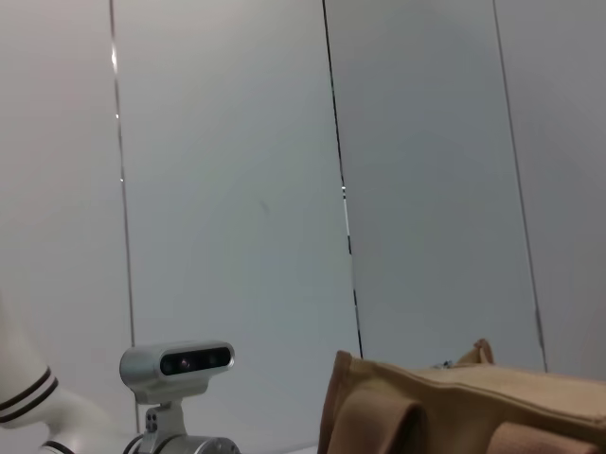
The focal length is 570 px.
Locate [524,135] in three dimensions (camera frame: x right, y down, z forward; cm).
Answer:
(27.3, -11.8, 73.4)

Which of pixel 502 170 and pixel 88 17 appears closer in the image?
pixel 502 170

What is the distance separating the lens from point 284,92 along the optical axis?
1.070 meters

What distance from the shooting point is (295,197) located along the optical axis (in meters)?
1.051

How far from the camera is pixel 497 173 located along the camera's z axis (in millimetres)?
769

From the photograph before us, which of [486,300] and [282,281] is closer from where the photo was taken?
[486,300]

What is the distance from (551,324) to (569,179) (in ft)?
0.580

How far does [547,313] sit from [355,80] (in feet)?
1.814

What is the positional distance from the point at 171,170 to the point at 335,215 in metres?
0.314

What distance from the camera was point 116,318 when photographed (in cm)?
88.2

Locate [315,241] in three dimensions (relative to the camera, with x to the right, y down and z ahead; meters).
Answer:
(0.012, 0.025, 1.056)

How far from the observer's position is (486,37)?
0.787 meters

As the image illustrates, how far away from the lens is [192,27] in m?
1.003

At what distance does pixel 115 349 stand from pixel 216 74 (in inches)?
19.40

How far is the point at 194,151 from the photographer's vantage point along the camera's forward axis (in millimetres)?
973

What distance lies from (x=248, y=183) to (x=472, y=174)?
393 mm

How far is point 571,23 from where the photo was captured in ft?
2.216

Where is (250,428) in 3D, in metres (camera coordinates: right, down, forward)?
(-0.099, 0.339, 0.973)

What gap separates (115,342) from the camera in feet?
2.877

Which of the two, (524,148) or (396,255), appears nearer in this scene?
(524,148)

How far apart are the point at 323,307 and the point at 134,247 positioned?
0.351 m
